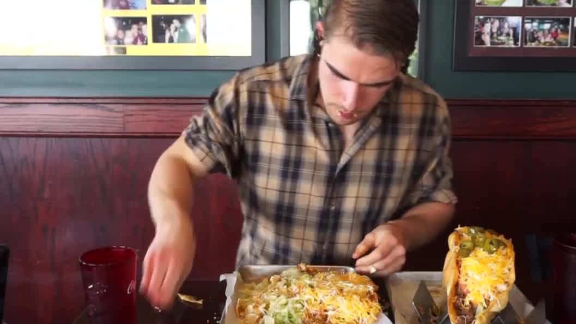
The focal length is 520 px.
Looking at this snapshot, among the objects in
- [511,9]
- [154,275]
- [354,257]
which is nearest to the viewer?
[154,275]

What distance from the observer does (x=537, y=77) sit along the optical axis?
6.97 feet

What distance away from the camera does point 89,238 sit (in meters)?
2.33

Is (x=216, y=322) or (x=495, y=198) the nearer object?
(x=216, y=322)

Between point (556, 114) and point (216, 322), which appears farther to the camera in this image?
point (556, 114)

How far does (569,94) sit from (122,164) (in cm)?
193

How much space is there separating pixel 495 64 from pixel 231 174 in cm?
123

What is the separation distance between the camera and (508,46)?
2098 mm

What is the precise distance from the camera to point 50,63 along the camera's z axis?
2201 mm

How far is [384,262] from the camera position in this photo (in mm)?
1213

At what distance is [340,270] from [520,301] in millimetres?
414

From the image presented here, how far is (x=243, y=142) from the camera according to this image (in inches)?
62.5

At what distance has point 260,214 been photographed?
5.32ft

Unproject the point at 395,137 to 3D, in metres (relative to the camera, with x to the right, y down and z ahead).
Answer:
(0.34, -0.08, 1.61)

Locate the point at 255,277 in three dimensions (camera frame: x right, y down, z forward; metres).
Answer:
(-0.08, 0.28, 1.24)

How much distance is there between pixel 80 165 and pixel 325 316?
5.26ft

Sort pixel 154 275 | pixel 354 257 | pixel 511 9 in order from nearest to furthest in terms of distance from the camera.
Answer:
pixel 154 275
pixel 354 257
pixel 511 9

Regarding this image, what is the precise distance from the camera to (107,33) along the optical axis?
2170 mm

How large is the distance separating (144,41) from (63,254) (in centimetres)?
102

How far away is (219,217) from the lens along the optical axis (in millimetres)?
2299

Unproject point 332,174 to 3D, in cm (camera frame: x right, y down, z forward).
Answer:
(13, 4, 156)

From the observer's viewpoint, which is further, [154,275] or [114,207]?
[114,207]

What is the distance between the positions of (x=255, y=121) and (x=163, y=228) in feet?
1.74
